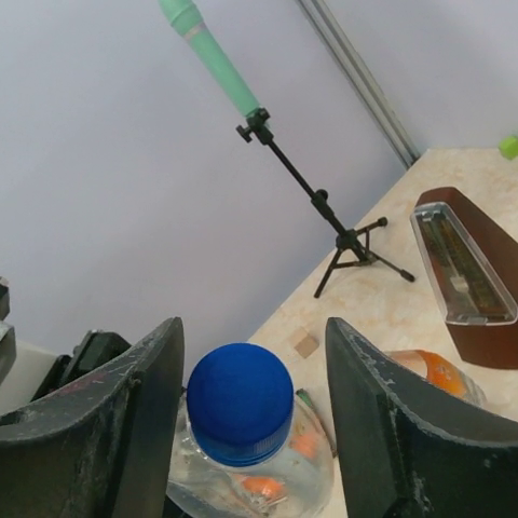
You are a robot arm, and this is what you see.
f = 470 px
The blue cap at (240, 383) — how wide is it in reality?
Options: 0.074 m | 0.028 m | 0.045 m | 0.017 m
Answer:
0.028 m
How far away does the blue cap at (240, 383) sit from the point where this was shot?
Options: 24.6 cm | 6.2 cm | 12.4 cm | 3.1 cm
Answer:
12.4 cm
